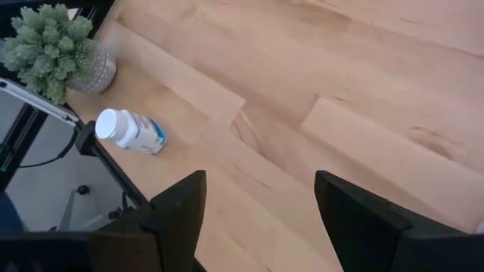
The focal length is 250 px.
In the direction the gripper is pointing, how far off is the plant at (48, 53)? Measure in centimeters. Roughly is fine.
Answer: 27 cm.
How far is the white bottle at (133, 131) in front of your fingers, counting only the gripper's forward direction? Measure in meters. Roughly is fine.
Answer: 0.20 m.
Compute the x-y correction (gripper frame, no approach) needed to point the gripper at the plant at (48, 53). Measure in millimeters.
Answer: Left by 287 mm, up by 46 mm.
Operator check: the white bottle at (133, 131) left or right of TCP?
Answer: Left.
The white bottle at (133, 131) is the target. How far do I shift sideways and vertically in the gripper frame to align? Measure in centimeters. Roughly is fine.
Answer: Left by 15 cm, down by 5 cm.
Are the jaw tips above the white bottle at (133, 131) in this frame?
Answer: No.
